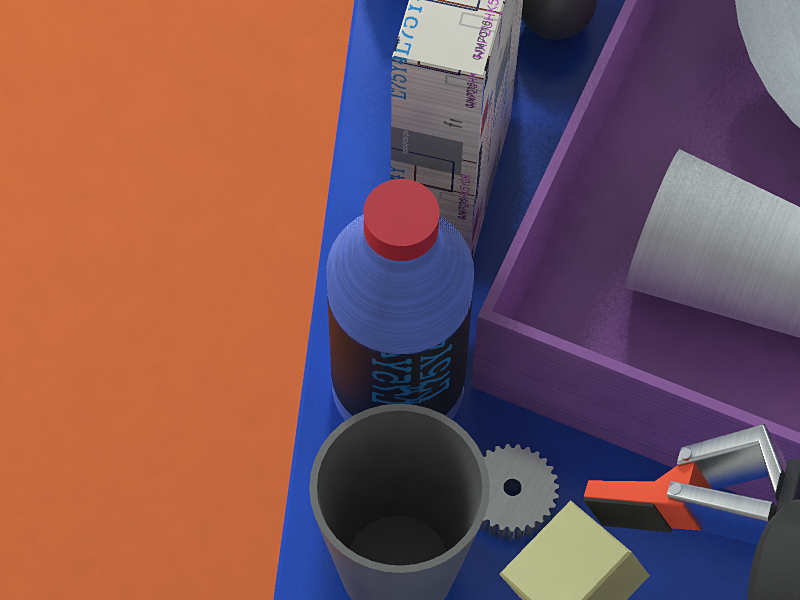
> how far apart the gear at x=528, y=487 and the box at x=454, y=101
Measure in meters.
0.186 metres.
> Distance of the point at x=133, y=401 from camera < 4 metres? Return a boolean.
True
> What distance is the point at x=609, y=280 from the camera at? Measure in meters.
1.019 metres.
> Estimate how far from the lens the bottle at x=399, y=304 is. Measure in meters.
0.871 metres.
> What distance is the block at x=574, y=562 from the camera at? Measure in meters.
0.808 metres.
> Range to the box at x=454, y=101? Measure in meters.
0.883 metres.
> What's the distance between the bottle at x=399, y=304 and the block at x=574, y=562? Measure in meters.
0.132 metres.
